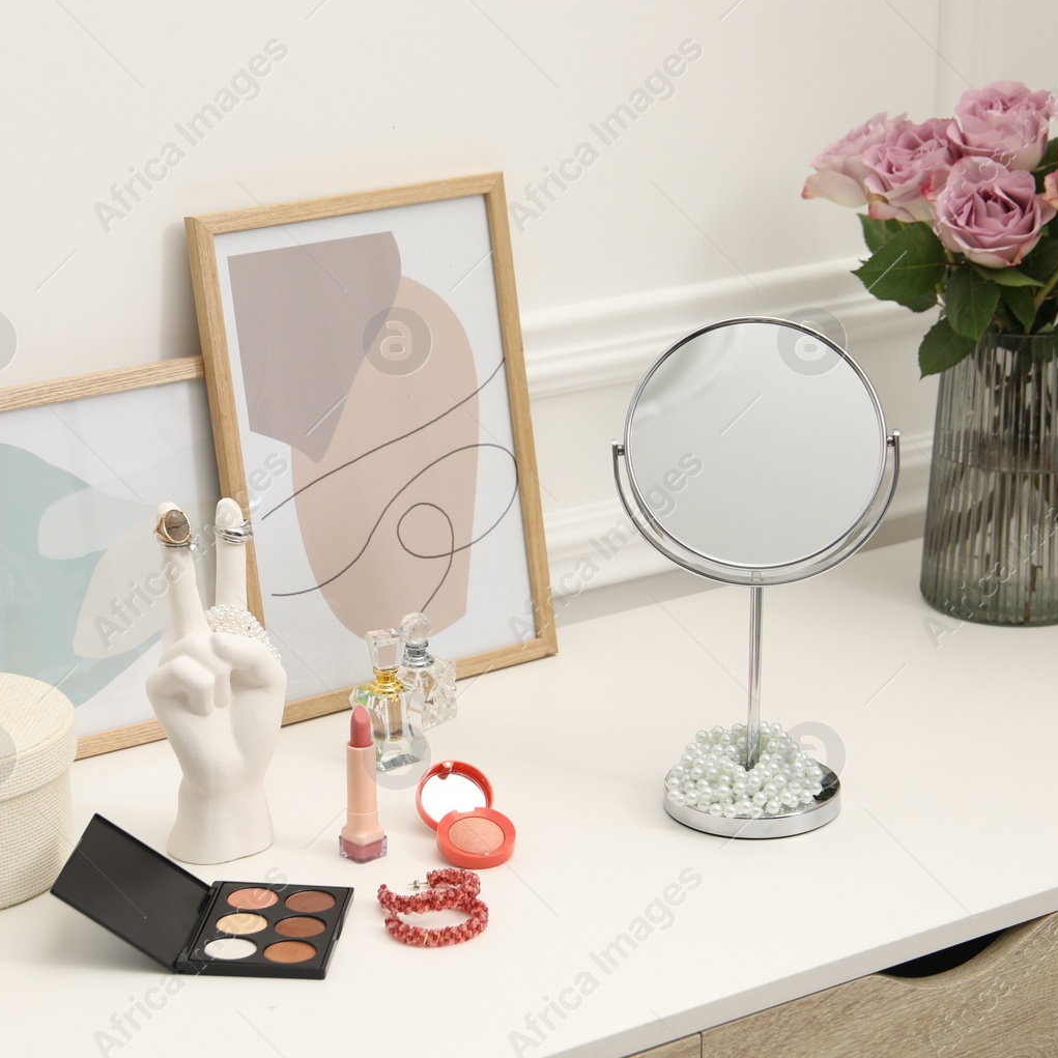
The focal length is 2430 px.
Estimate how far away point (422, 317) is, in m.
1.710
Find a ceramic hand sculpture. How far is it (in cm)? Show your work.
Position in the image: (218, 695)
Endpoints: (221, 503), (228, 858)
Apparent size = √((228 − 221)² + (858 − 503)²) = 355 px
Physical size ≈ 21.3 cm
Depth = focal length × physical size / apparent size = 2430 × 21.3 / 355 = 145.8 cm
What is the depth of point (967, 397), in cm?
182.9
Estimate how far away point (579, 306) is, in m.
1.815
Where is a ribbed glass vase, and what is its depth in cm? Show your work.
Position in the image: (1016, 488)
Endpoints: (1011, 624), (1019, 336)
Apparent size = √((1019 − 1011)² + (624 − 336)²) = 288 px
Physical size ≈ 21.7 cm
Depth = focal length × physical size / apparent size = 2430 × 21.7 / 288 = 183.1 cm
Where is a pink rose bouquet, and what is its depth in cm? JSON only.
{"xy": [1050, 221], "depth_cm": 171.9}
